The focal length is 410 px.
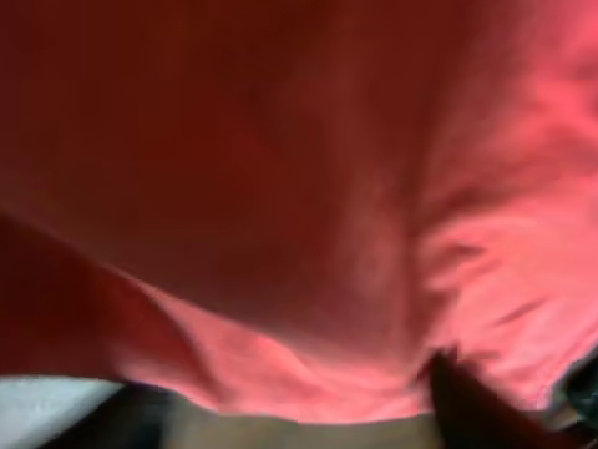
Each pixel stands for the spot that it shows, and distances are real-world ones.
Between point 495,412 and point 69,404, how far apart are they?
3.58 inches

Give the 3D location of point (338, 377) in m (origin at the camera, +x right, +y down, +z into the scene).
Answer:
(0.014, 0.053, 0.141)

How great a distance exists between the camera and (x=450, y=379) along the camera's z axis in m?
0.08

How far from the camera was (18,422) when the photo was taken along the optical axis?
89mm

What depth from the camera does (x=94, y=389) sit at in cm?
9.4

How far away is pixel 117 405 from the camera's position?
0.07 m

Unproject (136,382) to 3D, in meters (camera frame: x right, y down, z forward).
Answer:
(-0.030, 0.029, 0.073)

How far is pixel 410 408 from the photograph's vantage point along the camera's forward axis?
0.18 meters

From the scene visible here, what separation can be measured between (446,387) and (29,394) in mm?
87

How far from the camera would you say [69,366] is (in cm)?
8.7

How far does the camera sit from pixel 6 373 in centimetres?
8.0

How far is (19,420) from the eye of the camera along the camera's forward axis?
89 millimetres

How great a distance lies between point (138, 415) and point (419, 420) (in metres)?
0.17

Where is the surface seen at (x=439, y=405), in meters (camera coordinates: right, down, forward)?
(0.029, 0.037, 0.082)

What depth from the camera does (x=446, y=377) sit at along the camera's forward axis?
80 millimetres
